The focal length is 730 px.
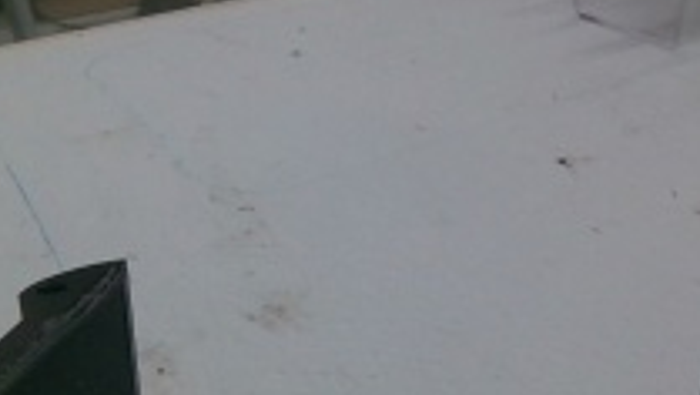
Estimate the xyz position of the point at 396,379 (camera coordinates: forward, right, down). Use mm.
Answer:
(177, 12, 45)

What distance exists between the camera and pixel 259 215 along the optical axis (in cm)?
24.3

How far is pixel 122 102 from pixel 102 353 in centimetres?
25.7

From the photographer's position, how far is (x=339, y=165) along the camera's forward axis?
0.271 metres

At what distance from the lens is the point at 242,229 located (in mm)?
236

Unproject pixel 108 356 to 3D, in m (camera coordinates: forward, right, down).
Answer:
(0.087, -0.029, 0.019)

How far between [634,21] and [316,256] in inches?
9.60

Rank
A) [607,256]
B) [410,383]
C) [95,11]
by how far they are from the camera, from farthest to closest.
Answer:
1. [95,11]
2. [607,256]
3. [410,383]

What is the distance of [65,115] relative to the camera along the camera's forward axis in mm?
316

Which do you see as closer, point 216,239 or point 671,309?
point 671,309

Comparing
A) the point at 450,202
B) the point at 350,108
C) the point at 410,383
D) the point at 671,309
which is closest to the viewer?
the point at 410,383

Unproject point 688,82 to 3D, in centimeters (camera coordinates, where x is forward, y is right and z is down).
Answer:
(32.9, 15.0, -5.1)

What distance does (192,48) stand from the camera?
0.381 metres

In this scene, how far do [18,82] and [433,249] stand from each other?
0.232 m

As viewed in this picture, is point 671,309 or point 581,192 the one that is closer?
point 671,309

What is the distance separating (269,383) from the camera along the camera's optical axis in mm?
176

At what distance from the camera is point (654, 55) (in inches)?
14.12

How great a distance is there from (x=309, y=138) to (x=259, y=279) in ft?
0.297

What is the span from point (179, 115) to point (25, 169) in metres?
0.067

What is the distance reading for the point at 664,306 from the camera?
7.80 inches

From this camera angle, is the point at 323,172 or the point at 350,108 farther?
the point at 350,108

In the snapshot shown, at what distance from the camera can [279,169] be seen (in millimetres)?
269

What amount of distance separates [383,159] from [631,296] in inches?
4.18
